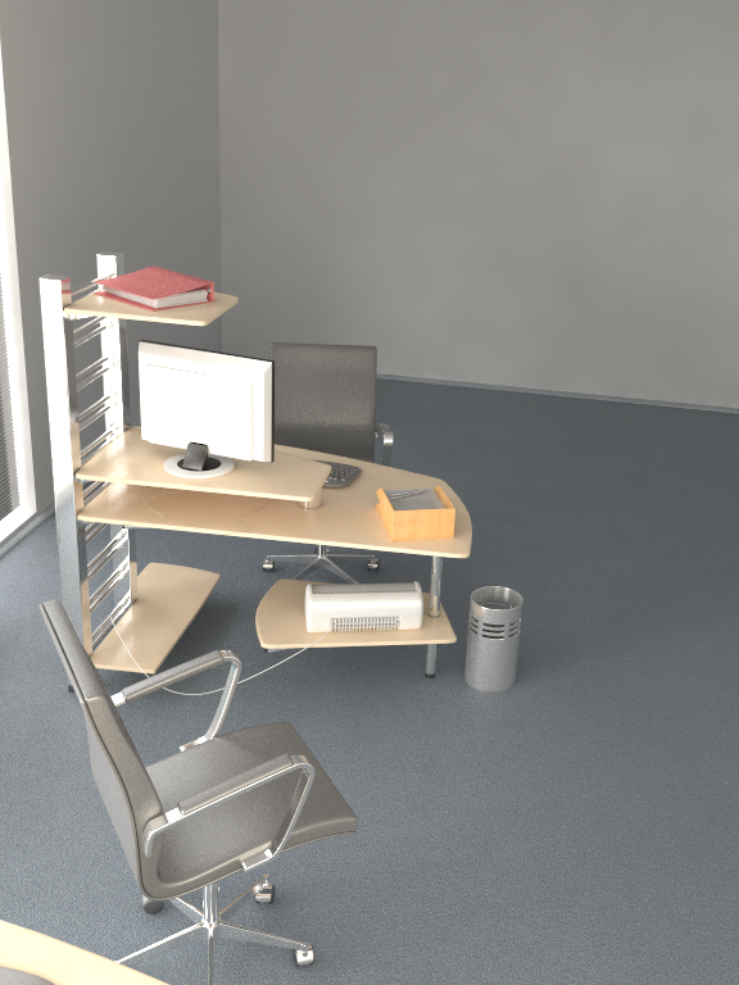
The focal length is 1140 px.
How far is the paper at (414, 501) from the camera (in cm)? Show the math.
Endpoints: (388, 500), (440, 499)
Actual span ≈ 18.8 cm
Span in the image = √((440 − 388)² + (500 − 499)²) = 52 px
Depth = focal length × actual span ÷ span in the image = 1140 × 18.8 ÷ 52 = 412.2 cm
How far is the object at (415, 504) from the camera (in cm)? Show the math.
Endpoints: (379, 507), (453, 506)
Actual span ≈ 27.2 cm
Span in the image = √((453 − 379)² + (507 − 506)²) = 74 px
Depth = focal length × actual span ÷ span in the image = 1140 × 27.2 ÷ 74 = 419.0 cm
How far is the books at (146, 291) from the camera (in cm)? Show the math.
Endpoints: (93, 282), (213, 298)
Actual span ≈ 42.1 cm
Span in the image = √((213 − 93)² + (298 − 282)²) = 121 px
Depth = focal length × actual span ÷ span in the image = 1140 × 42.1 ÷ 121 = 396.6 cm
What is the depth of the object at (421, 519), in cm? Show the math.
Endpoints: (379, 515), (455, 519)
Actual span ≈ 27.8 cm
Span in the image = √((455 − 379)² + (519 − 515)²) = 76 px
Depth = focal length × actual span ÷ span in the image = 1140 × 27.8 ÷ 76 = 417.0 cm
